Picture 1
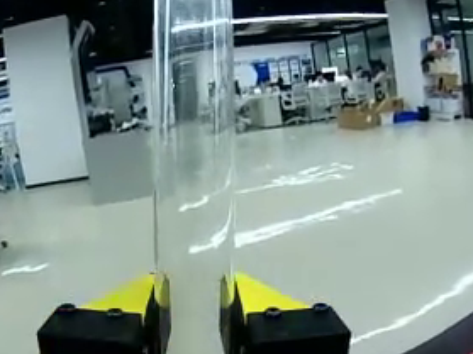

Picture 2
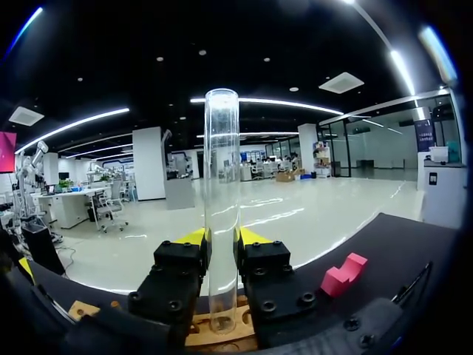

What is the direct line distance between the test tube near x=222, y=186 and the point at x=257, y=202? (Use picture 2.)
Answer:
roughly 11.8 ft
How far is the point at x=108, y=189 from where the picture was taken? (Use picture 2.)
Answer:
roughly 8.8 ft
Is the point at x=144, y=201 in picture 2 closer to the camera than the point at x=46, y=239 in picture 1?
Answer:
no
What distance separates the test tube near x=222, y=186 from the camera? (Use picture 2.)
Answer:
roughly 0.3 ft
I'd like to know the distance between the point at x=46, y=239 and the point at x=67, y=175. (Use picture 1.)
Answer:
roughly 6.6 ft
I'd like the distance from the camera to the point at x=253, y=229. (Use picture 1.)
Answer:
roughly 8.8 ft
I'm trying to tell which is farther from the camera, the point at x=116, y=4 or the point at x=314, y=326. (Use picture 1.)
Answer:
the point at x=116, y=4
